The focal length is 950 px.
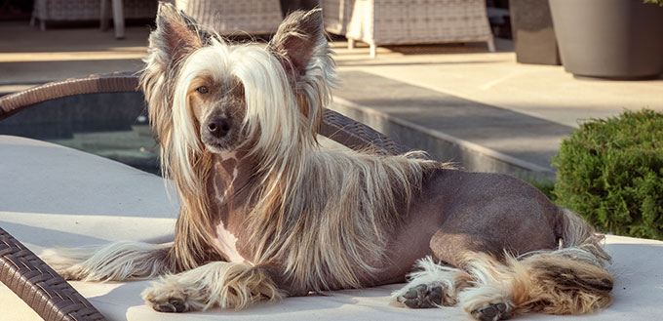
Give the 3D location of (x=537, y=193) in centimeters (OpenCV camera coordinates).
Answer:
(61, 10, 283)

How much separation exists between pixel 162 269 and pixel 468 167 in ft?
9.82

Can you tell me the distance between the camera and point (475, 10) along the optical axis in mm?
10625

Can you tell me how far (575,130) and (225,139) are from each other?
2.71 m

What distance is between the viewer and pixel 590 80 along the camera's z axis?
8.54 meters

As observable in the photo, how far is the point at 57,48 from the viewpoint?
36.7 feet

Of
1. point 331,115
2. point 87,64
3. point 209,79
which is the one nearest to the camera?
point 209,79

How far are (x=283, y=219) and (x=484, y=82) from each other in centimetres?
607

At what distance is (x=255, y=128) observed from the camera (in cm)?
261

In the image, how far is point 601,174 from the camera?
4.40 metres

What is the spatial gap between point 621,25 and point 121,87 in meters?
5.06

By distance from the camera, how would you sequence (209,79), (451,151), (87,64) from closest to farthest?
(209,79), (451,151), (87,64)

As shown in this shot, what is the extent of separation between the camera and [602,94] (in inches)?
303

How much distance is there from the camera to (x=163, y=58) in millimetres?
2725

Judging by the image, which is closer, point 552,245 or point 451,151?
point 552,245

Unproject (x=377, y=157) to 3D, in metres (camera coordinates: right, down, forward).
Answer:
(0.15, -0.01, 2.99)

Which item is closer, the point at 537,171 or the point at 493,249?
the point at 493,249

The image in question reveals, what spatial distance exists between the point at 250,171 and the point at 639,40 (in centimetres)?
618

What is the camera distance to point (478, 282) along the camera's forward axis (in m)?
2.52

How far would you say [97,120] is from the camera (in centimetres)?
834

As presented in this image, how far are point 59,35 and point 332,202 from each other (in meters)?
10.8

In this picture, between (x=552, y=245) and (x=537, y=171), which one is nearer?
(x=552, y=245)

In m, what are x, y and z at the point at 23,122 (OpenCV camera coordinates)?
(-2.59, -0.32, 8.05)
